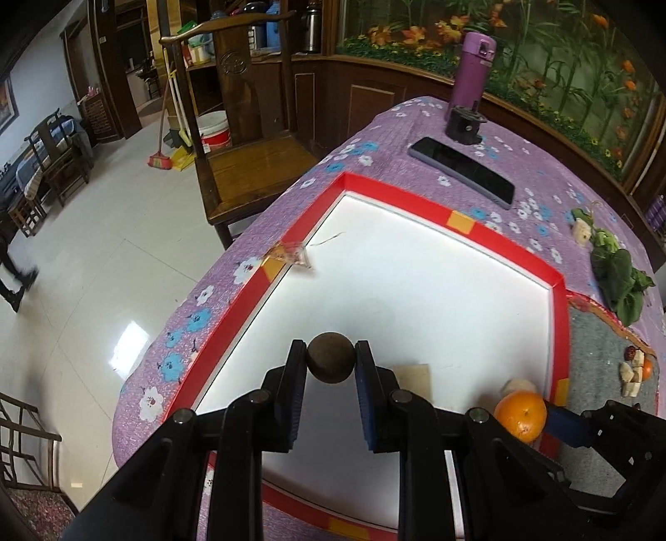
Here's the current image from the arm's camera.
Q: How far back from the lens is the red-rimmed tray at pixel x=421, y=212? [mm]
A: 232 mm
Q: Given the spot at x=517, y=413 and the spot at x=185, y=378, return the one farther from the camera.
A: The spot at x=185, y=378
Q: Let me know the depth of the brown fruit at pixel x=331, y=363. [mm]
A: 108 mm
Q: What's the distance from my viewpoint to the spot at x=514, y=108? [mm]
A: 734 mm
